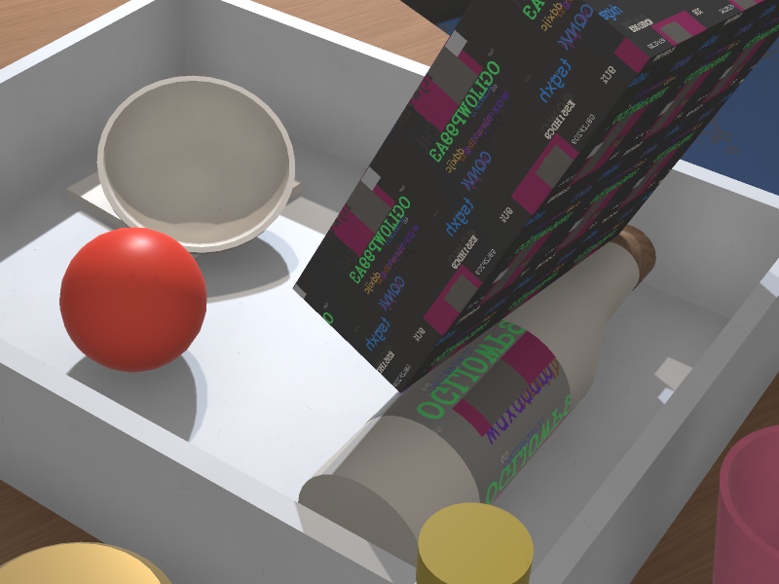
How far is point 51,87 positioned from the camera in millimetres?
743

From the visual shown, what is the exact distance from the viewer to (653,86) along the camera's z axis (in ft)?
1.513

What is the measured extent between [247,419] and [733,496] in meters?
0.222

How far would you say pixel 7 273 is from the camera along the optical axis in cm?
70.5

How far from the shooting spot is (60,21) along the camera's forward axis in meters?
0.919

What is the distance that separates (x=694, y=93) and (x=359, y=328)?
15.9 cm

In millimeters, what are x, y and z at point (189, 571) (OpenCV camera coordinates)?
(-78, 110, 545)

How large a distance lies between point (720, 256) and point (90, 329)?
0.998 feet

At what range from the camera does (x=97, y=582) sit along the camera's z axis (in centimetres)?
40.5

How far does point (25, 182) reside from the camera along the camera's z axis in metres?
0.756

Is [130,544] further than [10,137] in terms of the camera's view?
No

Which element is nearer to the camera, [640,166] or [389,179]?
[389,179]

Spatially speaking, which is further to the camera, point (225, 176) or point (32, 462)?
point (225, 176)

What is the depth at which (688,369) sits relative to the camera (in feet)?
2.192

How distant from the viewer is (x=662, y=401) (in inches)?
25.59

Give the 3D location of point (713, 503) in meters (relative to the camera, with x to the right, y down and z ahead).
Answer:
(0.141, 0.092, 0.605)

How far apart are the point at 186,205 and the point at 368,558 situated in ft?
1.001
